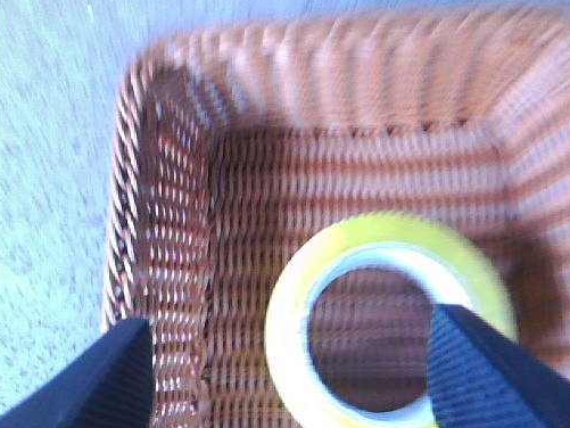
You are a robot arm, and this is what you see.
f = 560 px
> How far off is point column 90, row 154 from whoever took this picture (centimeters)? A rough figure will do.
Roughly 36cm
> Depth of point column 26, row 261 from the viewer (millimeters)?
Roughly 343mm
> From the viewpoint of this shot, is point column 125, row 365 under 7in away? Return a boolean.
True
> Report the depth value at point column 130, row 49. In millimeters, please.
Roughly 372mm
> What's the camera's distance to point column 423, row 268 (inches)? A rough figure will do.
Roughly 11in
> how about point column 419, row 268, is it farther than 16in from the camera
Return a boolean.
False
